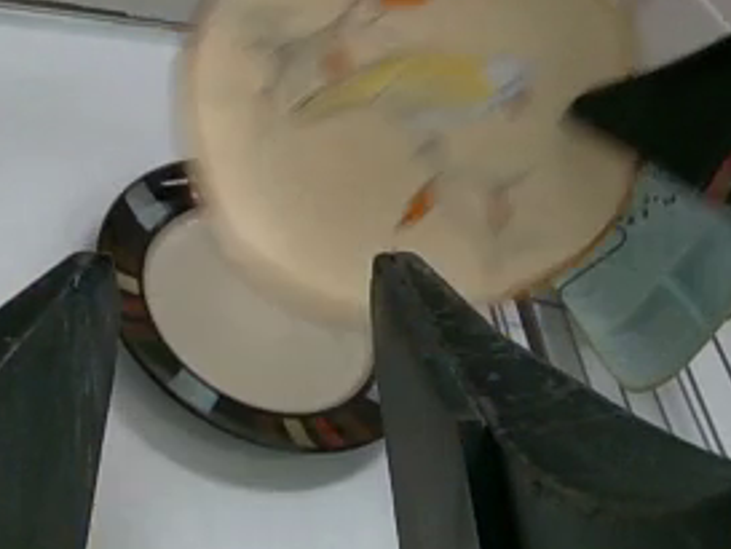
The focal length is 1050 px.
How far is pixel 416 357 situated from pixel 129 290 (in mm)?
508

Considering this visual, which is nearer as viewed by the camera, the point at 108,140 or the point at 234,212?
the point at 234,212

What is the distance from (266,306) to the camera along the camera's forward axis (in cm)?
65.5

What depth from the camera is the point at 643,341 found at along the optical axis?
2.373ft

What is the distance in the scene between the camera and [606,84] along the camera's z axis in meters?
0.428

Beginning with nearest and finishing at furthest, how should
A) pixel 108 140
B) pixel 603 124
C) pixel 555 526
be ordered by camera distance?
pixel 555 526 → pixel 603 124 → pixel 108 140

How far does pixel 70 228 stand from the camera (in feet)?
2.058

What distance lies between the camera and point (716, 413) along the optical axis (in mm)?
831

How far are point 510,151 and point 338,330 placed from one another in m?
0.254

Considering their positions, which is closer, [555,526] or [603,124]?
[555,526]

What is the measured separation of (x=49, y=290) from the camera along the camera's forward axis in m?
0.123

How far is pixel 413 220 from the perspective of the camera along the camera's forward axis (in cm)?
43.9

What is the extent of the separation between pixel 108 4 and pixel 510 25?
44.8 centimetres

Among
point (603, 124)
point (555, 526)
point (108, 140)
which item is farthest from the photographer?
point (108, 140)

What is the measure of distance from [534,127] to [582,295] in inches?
13.80

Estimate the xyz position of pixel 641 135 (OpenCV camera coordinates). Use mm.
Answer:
(106, -55, 412)

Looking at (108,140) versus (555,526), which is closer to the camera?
(555,526)

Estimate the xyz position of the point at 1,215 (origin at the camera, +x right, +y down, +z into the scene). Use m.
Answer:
(-0.216, -0.035, 0.607)

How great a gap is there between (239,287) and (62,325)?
0.540 meters

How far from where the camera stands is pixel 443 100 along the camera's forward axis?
1.472 ft

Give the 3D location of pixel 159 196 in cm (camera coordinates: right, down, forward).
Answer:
(-13.0, -4.9, 65.1)

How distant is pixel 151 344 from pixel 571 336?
349 millimetres

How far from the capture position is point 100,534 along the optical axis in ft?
1.692
